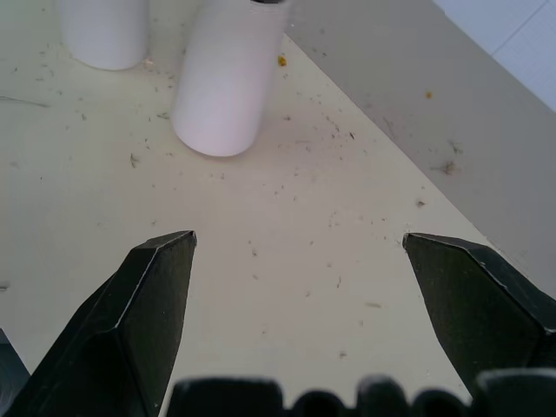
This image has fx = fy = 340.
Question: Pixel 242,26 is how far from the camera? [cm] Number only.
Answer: 21.9

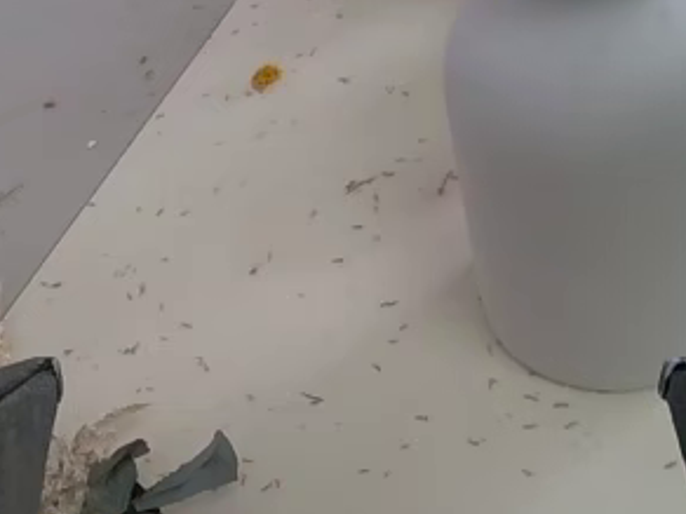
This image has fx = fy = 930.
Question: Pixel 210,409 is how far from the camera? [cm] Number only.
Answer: 30.6

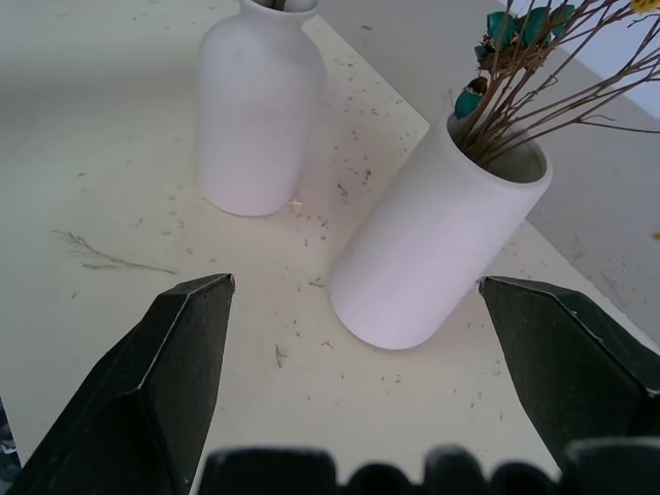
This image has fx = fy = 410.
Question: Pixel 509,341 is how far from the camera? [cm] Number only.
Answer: 9.3

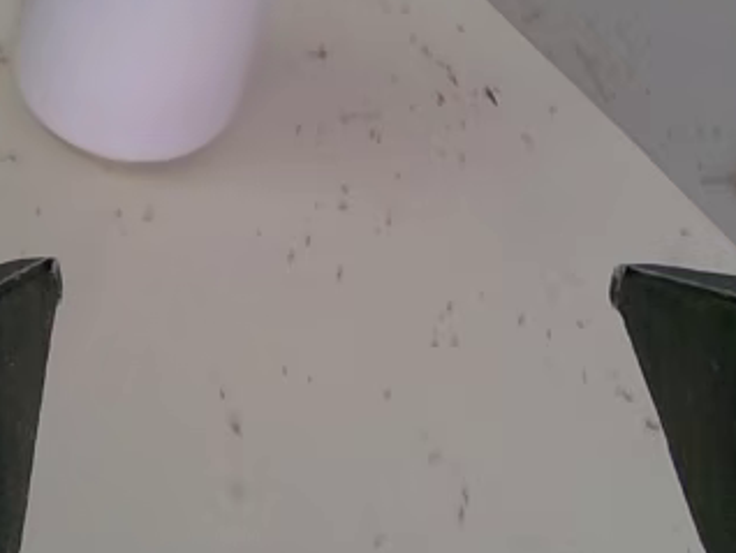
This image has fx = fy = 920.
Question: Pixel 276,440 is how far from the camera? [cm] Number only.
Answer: 29.7

